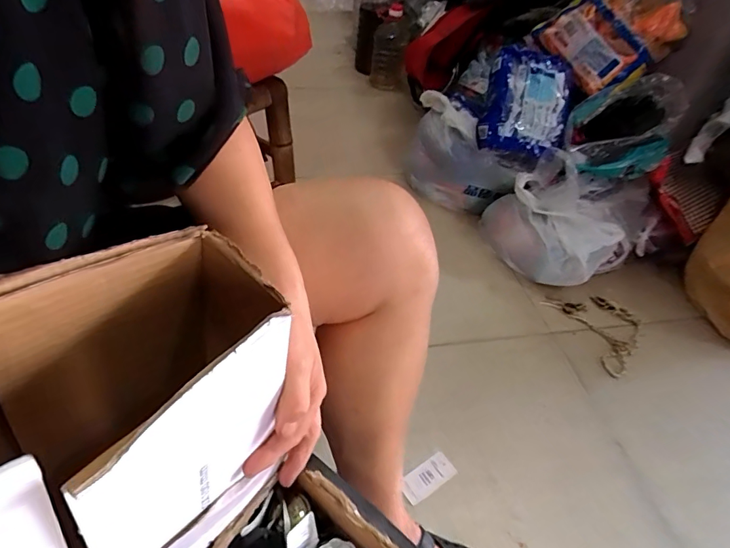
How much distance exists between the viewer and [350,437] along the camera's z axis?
46.9 cm

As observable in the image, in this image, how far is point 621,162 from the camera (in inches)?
36.89

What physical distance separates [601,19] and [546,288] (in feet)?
1.823

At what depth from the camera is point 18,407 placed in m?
0.273

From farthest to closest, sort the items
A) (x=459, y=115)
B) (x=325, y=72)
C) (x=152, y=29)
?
(x=325, y=72), (x=459, y=115), (x=152, y=29)

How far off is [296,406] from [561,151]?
0.829m

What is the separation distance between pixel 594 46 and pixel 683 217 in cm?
41.9

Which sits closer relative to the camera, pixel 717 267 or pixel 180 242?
pixel 180 242

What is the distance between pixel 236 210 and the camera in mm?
365

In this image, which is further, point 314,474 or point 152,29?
point 314,474

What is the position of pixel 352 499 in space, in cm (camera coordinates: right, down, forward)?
(-1.0, 18.5, 36.8)

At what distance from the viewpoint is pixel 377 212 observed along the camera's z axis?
15.55 inches

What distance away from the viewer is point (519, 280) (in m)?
1.020

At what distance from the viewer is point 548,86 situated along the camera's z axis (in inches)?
37.03

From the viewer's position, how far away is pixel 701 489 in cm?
66.4

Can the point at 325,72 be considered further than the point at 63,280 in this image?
Yes

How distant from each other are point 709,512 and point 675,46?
829 millimetres

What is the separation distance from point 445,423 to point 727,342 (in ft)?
2.082

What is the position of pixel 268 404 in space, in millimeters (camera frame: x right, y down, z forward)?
(-69, 93, 320)

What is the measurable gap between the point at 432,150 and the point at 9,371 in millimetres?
999

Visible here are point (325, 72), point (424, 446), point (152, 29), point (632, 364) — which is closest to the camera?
point (152, 29)

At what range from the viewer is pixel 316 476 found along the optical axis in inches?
14.70

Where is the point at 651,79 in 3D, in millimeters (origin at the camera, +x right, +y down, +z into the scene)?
(566, -383, 882)
